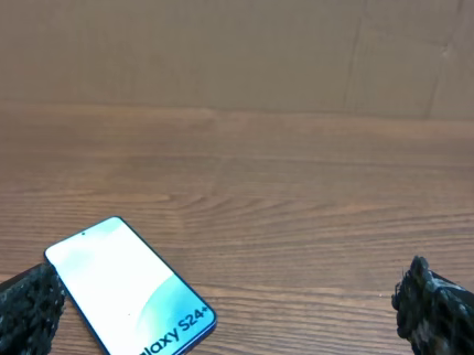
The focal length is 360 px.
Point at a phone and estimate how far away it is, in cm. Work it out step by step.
Location: (149, 316)
Edges: (85, 320), (169, 266)
Size in pixels = √((169 - 85)² + (320 - 266)²) = 100 px
True size ≈ 7.3 cm
Depth = focal length × true size / size in pixels = 360 × 7.3 / 100 = 26.3 cm
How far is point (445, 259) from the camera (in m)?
0.331
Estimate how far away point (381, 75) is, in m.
0.584
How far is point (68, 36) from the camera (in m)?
0.573
